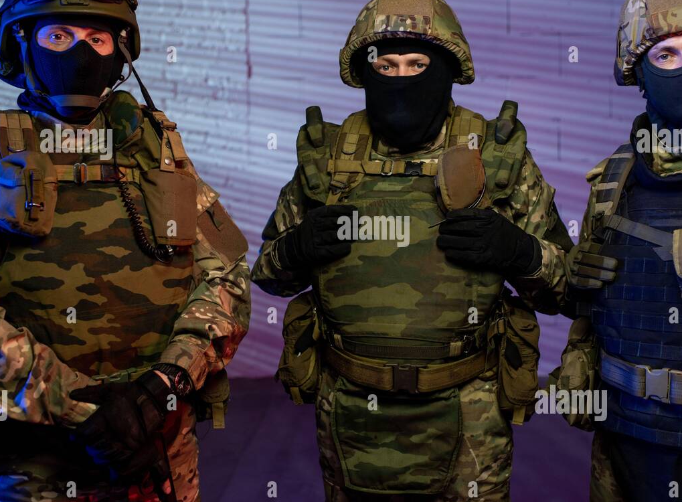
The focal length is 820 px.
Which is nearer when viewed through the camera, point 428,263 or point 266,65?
point 428,263

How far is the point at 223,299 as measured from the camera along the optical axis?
248 centimetres

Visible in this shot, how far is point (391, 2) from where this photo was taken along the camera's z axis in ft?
8.20

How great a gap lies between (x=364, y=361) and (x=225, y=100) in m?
3.16

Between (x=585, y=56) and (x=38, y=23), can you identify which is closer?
(x=38, y=23)

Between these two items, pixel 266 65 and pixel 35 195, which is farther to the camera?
pixel 266 65

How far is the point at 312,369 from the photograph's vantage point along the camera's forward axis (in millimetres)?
2652

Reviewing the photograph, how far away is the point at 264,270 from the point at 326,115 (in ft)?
8.55

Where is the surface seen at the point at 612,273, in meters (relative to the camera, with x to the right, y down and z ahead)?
(0.80, 0.07, 2.39)

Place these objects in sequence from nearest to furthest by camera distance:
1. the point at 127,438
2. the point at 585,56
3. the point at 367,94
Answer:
the point at 127,438, the point at 367,94, the point at 585,56

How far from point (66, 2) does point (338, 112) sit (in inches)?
114

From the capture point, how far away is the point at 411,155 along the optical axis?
8.43 ft

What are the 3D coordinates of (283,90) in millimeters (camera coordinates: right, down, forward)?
(-358, -999, 5135)

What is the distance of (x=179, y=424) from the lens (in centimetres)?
245

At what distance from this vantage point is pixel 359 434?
97.6 inches

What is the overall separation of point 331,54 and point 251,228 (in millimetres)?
1204

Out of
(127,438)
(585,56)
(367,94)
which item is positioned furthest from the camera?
(585,56)

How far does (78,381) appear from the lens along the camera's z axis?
7.46 feet

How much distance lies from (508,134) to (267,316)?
307 cm

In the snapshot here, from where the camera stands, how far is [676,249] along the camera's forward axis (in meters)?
2.25

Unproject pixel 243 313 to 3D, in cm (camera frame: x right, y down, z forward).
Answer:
(-30, 19, 254)

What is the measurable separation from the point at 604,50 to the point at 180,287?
3244mm

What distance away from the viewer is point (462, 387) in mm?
2506
